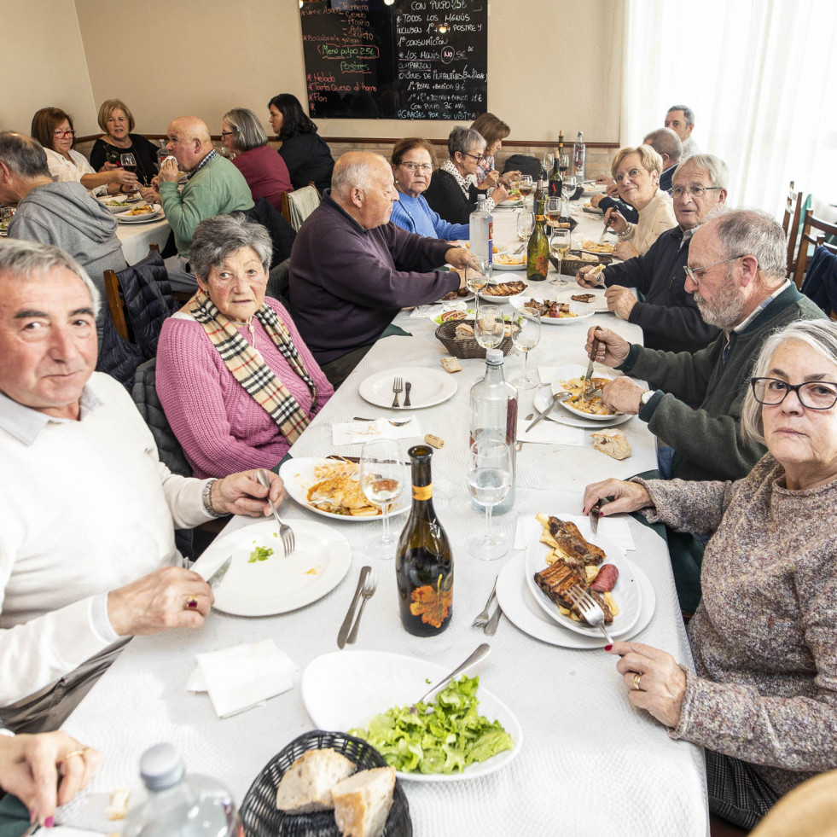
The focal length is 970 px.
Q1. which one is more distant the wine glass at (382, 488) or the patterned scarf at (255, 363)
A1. The patterned scarf is deeper.

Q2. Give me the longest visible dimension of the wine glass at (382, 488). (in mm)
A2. About 178 mm.

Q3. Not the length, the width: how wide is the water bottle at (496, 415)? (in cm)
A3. I'd say 8.6 cm.

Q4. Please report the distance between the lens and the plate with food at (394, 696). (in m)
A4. It's 1.244 m away.

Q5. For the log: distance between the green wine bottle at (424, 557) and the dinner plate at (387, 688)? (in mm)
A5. That's roughly 183 mm.

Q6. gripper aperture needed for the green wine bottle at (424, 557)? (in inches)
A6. Just about 3.0 in.

